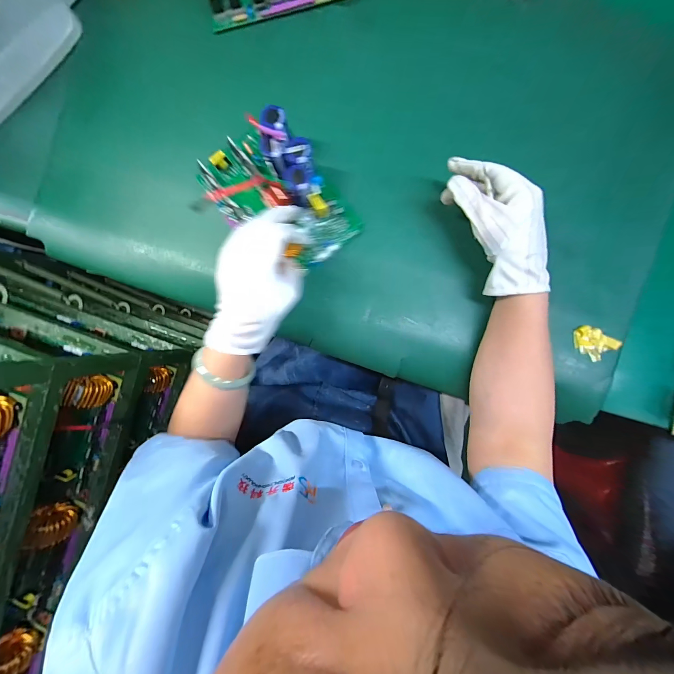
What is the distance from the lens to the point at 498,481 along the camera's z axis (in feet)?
1.050

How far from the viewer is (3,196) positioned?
439 mm

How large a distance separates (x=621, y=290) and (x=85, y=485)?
0.768 m

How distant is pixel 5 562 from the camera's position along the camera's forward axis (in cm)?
32.5

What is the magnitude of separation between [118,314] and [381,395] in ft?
2.017

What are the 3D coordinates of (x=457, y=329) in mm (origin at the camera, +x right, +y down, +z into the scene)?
(154, -9, 385)

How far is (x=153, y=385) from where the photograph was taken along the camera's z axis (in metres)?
0.511

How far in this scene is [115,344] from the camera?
1.423 feet

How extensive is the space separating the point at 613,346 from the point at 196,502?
1.614 feet

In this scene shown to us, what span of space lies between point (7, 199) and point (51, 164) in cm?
8.7

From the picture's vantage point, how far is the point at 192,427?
1.195 feet

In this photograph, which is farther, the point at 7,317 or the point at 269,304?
the point at 7,317

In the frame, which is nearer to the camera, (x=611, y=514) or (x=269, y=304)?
(x=269, y=304)

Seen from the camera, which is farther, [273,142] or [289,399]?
[289,399]

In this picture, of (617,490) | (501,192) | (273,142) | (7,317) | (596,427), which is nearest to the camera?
(501,192)

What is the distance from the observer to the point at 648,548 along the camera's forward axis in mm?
627

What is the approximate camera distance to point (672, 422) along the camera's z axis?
39.7cm

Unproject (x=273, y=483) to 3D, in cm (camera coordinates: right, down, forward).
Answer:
(-5.9, 13.6, 27.8)

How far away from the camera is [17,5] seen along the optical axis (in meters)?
0.374

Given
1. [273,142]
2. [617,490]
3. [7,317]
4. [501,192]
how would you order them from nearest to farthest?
1. [501,192]
2. [273,142]
3. [7,317]
4. [617,490]

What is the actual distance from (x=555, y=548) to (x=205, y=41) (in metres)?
0.725

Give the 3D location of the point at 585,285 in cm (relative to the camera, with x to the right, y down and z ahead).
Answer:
(32.0, -6.6, 38.6)

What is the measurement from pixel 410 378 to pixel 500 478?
150 millimetres
